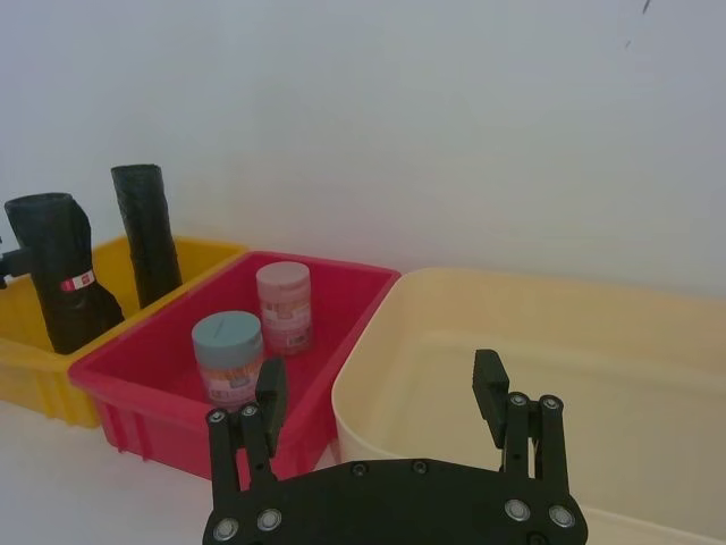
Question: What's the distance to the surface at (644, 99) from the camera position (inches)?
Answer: Approximately 13.8 in.

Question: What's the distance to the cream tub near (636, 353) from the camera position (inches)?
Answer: Approximately 15.8 in.

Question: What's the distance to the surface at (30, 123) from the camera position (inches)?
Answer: Approximately 23.8 in.

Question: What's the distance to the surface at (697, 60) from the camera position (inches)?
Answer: Approximately 12.9 in.

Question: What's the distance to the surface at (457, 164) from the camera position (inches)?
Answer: Approximately 17.3 in.

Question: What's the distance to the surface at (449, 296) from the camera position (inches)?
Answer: Approximately 17.3 in.

